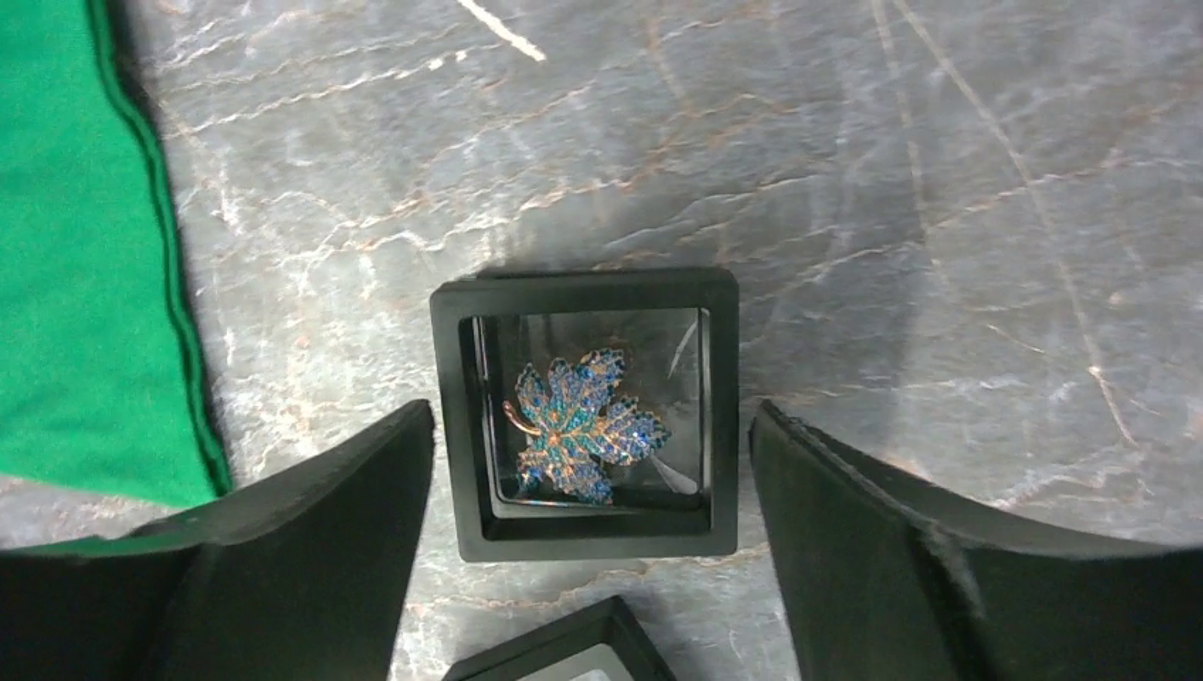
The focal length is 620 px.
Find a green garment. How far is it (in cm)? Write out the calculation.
Position in the image: (107, 432)
Edges: (115, 65), (115, 493)
Span in the image = 493 - 65 = 428 px
Real span ~ 13.8 cm
Distance from the camera = focal length * real span / span in the image = 620 * 13.8 / 428 = 20.0 cm
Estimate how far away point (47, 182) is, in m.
0.181
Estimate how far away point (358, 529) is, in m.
0.102
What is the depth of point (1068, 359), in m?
0.141
